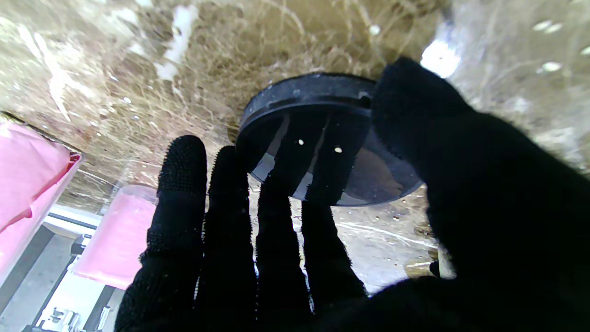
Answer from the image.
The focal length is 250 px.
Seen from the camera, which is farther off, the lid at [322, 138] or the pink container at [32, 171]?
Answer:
pink container
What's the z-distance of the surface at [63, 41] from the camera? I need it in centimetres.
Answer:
9.9
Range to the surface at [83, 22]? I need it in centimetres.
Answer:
9.0
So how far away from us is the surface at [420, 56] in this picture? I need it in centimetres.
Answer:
7.6
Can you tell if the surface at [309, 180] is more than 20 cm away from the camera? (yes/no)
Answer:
No
